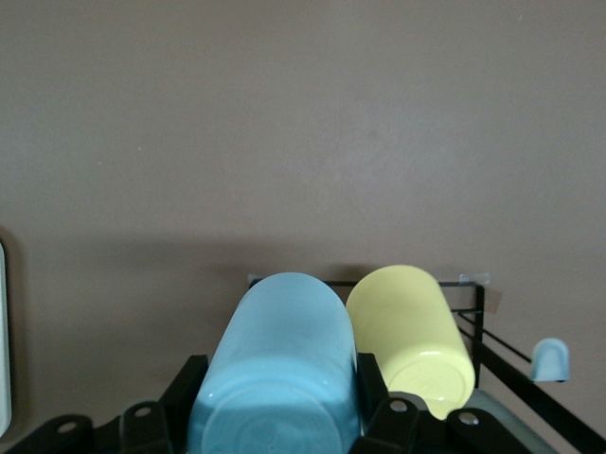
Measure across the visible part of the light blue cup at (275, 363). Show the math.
Real size ≈ 5.4 cm
Edge pixels: (211, 363), (354, 363)
Size in pixels = 354 − 211 = 143 px
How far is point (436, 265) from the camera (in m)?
0.365
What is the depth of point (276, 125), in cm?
34.7
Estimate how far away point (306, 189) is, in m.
0.354
